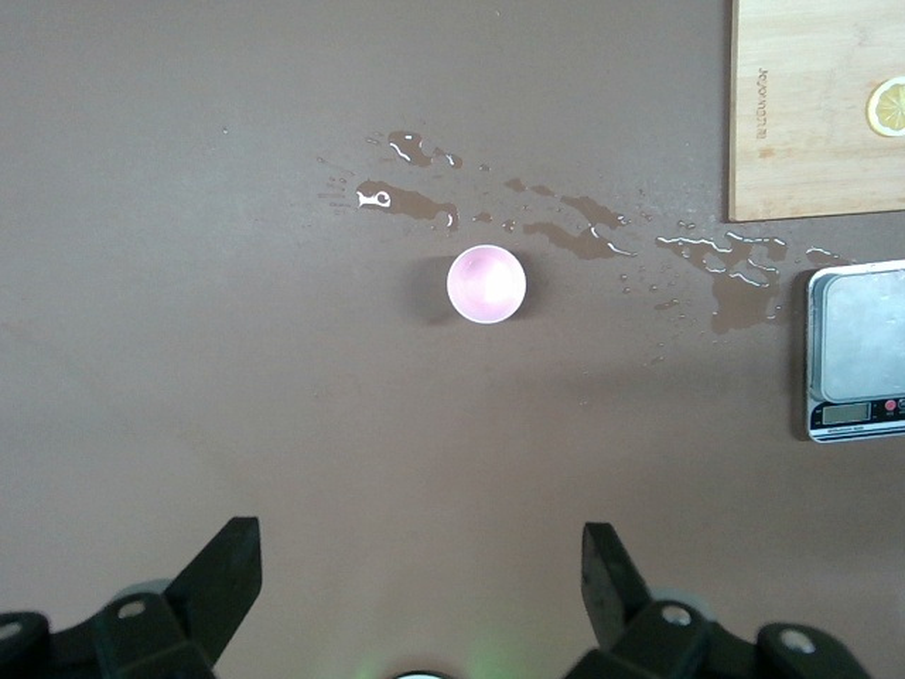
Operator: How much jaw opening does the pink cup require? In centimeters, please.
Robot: 7.9 centimetres
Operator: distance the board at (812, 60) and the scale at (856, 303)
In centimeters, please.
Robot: 25.9 centimetres
